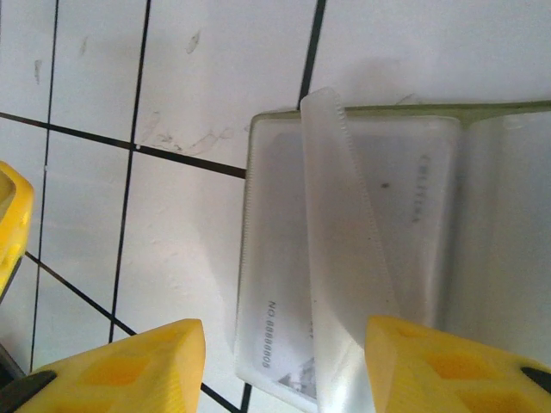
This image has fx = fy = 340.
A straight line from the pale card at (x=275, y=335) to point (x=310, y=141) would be 3 in long.
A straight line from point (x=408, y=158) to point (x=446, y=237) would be 1 in long.
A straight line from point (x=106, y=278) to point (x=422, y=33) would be 8 in long.
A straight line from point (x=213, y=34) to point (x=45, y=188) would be 7 in long.
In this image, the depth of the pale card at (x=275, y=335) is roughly 5 in.
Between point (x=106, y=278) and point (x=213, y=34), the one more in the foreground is point (x=213, y=34).
